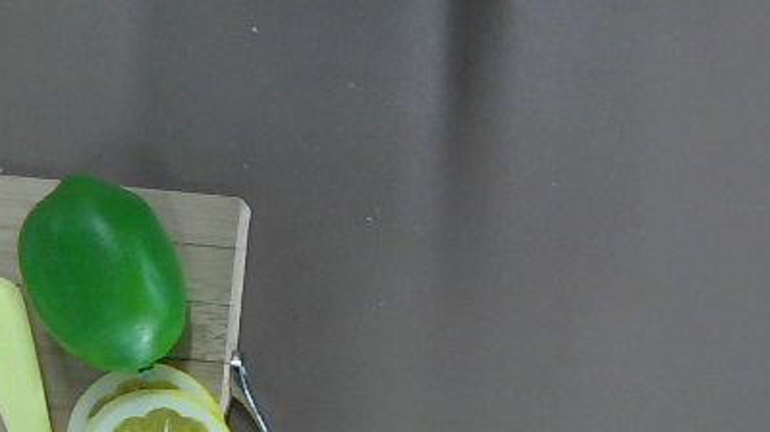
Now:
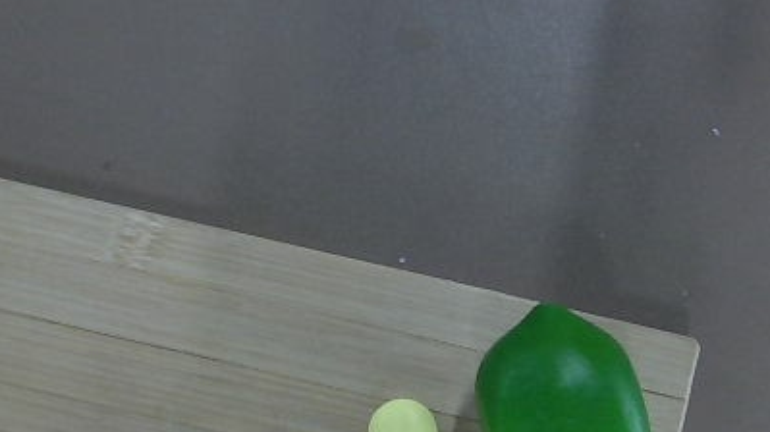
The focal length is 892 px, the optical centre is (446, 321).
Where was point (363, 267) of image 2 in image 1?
out of view
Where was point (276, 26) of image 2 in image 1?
out of view
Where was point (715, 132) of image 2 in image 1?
[253, 28]
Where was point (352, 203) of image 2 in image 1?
out of view
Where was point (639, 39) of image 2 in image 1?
out of view
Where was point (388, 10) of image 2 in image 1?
out of view
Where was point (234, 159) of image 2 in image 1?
out of view
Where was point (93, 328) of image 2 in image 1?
out of view
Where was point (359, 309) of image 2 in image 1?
out of view
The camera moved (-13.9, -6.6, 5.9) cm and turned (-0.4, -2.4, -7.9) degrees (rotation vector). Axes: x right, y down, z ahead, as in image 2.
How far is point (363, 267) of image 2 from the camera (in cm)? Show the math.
In image 1: out of view, so can't triangulate
Depth by eye ≈ 29.1 cm
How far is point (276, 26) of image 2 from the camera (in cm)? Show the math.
In image 1: out of view, so can't triangulate
Depth by eye ≈ 31.0 cm
